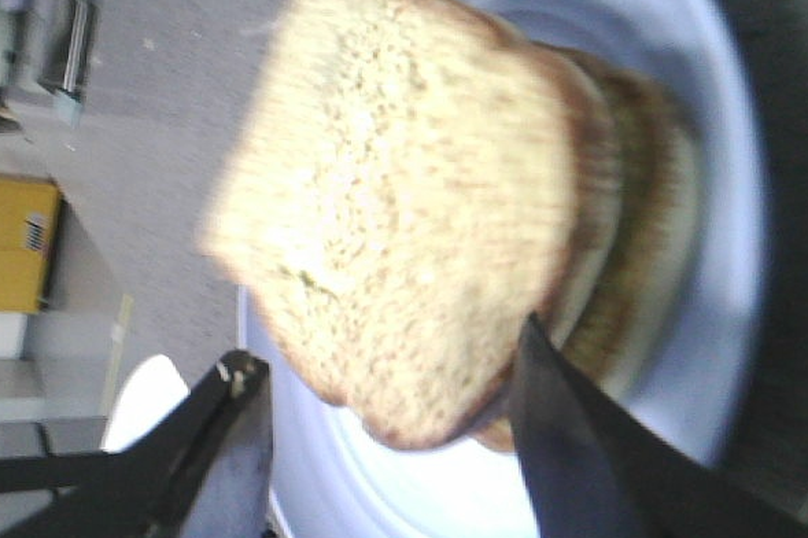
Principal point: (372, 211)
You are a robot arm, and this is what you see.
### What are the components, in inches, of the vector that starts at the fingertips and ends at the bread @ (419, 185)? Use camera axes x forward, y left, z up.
(1.6, -0.3, 1.5)

